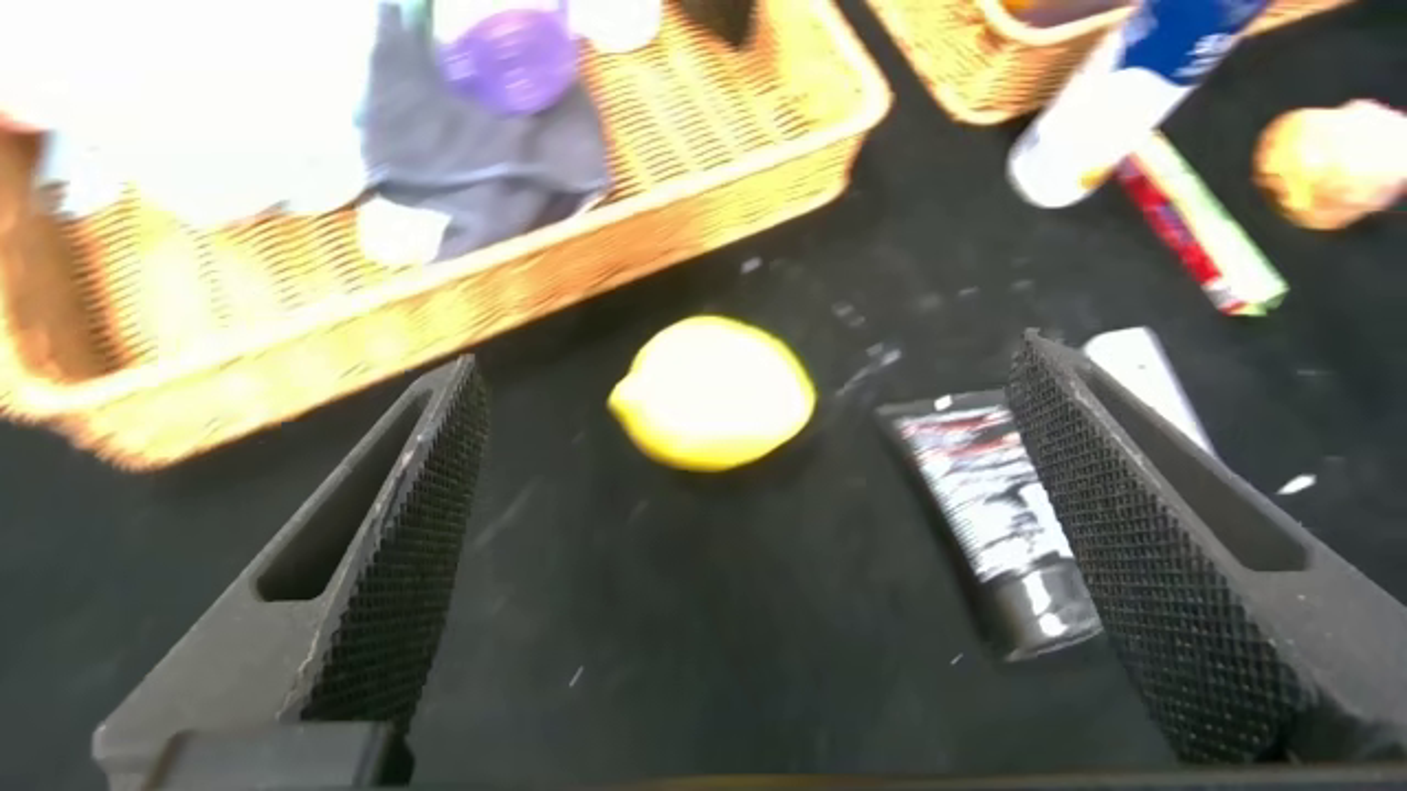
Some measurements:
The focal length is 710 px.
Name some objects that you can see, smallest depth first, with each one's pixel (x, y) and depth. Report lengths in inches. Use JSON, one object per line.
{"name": "white plastic object", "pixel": [216, 115], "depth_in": 11.5}
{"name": "gray cloth", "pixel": [425, 146], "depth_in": 11.9}
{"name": "yellow lemon", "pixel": [708, 394], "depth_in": 11.9}
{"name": "purple ball", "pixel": [515, 60], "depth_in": 12.7}
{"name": "wicker basket", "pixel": [146, 339], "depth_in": 12.9}
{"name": "white plastic object", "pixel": [390, 234], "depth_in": 13.1}
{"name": "white blue bottle", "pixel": [1144, 69], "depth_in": 13.4}
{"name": "black clear tube", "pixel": [970, 458], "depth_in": 13.6}
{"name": "white plastic object", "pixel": [1135, 357], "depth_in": 15.4}
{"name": "wicker basket", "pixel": [983, 64], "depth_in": 16.4}

